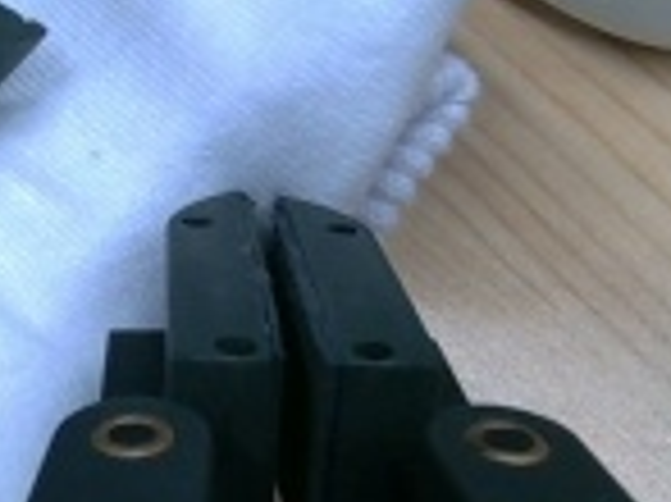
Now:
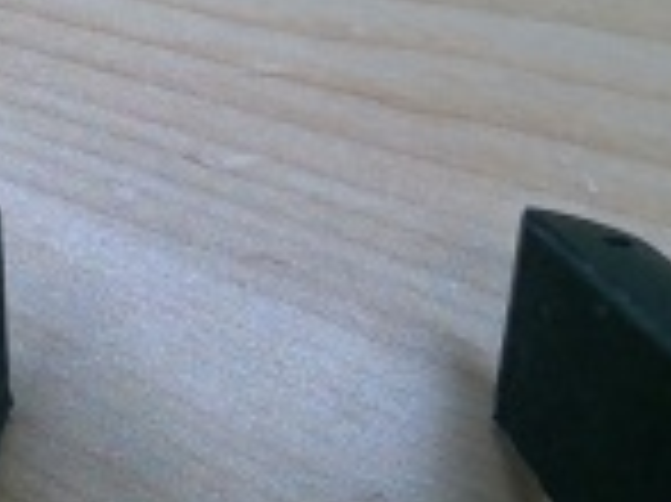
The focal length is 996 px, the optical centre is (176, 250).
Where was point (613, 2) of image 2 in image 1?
out of view
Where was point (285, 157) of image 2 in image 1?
out of view
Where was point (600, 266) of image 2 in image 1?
on the gripper
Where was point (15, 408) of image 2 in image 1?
out of view
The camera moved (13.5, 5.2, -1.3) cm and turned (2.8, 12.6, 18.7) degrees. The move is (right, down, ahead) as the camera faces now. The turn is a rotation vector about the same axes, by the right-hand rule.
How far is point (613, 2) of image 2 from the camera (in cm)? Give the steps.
In image 1: out of view, so can't triangulate
Estimated depth: about 13.8 cm
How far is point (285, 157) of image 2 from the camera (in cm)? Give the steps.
In image 1: out of view, so can't triangulate
Estimated depth: about 12.5 cm
